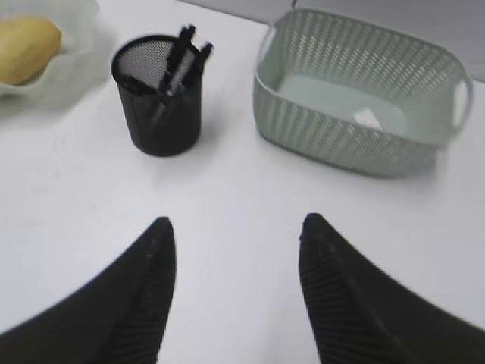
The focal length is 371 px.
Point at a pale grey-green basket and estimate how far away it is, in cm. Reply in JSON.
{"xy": [356, 144], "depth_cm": 34.1}
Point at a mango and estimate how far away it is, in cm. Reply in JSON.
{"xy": [27, 47], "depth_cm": 38.5}
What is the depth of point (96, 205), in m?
0.347
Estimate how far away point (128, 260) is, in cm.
8.9
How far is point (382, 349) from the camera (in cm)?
6.2
